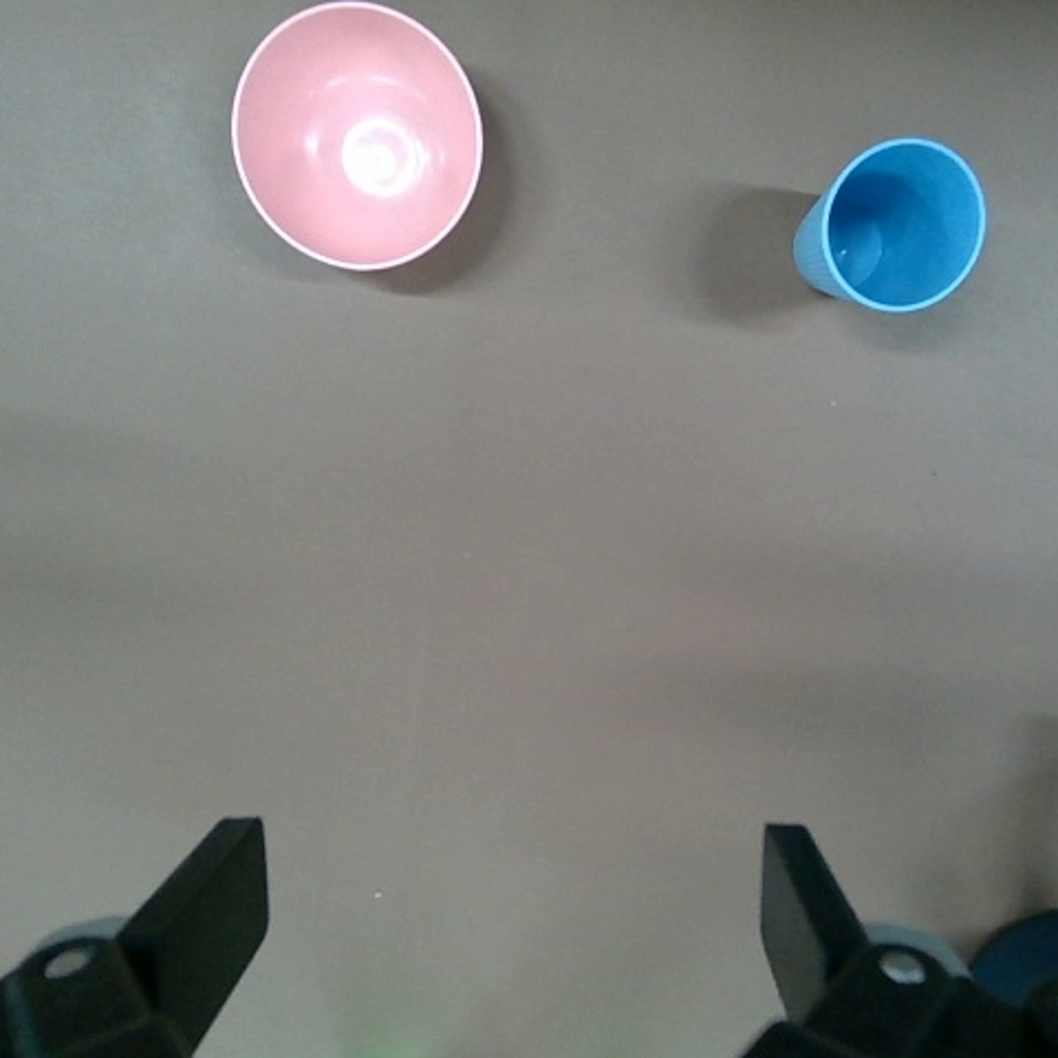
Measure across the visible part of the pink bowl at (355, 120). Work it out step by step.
Actual size ~ 13.6 cm
Edges: (232, 136), (481, 136)
Size in pixels = 481 - 232 = 249 px
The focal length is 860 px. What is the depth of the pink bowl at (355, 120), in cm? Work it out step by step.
Depth = focal length * actual size / size in pixels = 860 * 13.6 / 249 = 47.0 cm
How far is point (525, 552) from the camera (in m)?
0.57
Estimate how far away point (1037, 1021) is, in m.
0.10
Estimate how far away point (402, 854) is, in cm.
62.0
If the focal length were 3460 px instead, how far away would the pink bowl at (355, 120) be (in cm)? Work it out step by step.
Depth = focal length * actual size / size in pixels = 3460 * 13.6 / 249 = 189.0 cm
